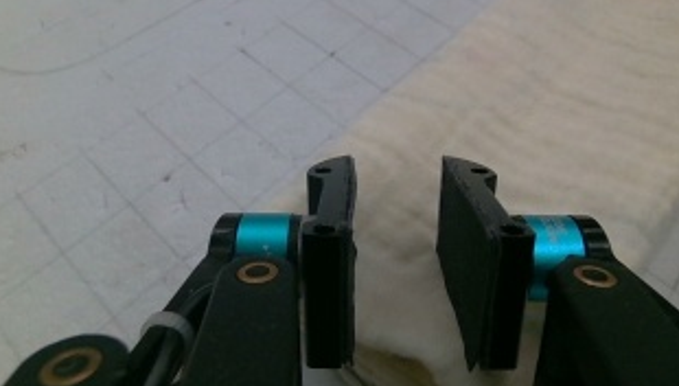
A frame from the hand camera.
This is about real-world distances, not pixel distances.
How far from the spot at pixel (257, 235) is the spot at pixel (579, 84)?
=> 11.9 cm
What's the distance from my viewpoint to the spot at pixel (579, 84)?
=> 14.8 cm
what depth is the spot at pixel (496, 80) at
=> 15.0 cm
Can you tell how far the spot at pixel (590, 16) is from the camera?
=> 16.6 cm
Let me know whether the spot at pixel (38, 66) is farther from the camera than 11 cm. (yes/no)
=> yes
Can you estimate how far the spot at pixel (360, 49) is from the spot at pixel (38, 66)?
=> 10.8 cm
